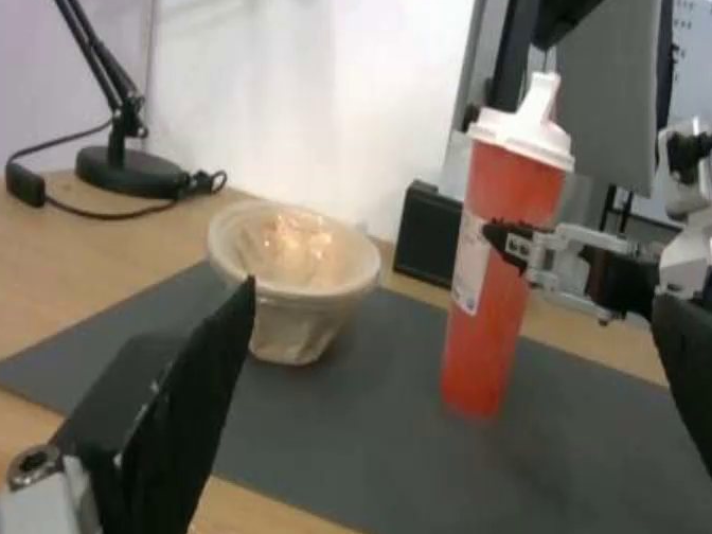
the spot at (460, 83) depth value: 83.3 cm
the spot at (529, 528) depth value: 31.5 cm
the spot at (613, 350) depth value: 65.7 cm
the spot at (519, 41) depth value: 90.8 cm
